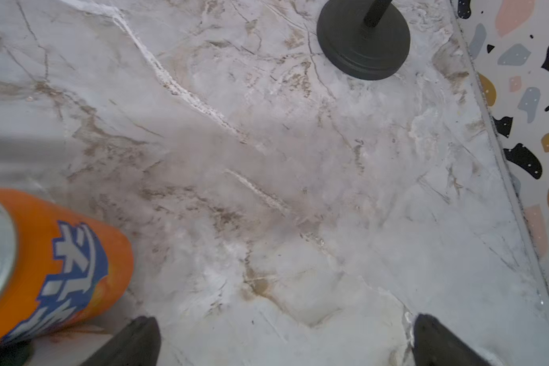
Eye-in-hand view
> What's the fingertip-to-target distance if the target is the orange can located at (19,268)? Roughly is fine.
11 cm
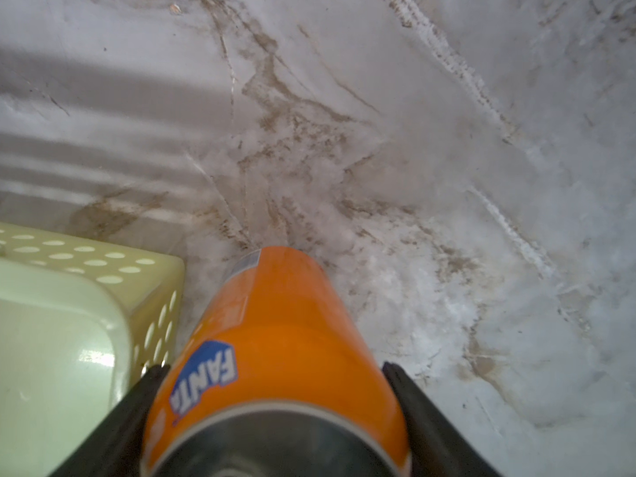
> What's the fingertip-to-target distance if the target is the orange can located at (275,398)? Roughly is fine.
4 cm
